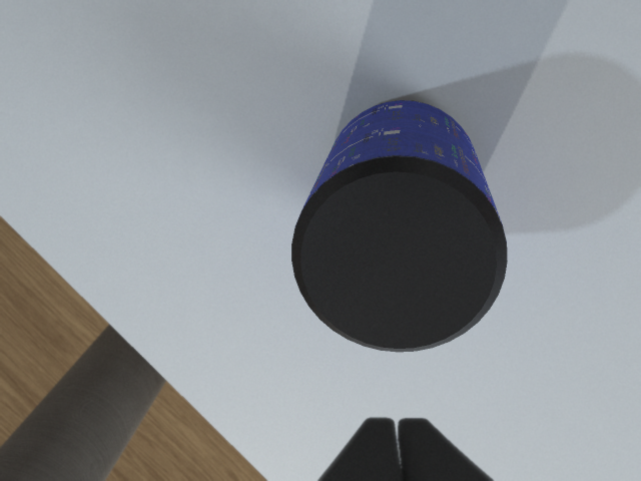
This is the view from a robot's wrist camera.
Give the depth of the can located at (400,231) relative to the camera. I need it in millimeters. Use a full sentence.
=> Looking through the camera, the can located at (400,231) is about 202 mm away.
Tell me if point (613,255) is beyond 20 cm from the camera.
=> yes
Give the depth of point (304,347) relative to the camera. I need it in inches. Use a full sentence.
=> The camera is separated from point (304,347) by 14 in.
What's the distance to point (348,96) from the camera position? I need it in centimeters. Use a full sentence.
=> From the viewpoint of this photo, point (348,96) is 30 cm away.
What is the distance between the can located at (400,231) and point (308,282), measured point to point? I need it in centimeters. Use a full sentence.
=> The vector from the can located at (400,231) to point (308,282) has a length of 4 cm.
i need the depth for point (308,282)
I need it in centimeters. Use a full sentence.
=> The distance between the lens and point (308,282) is 21 cm.
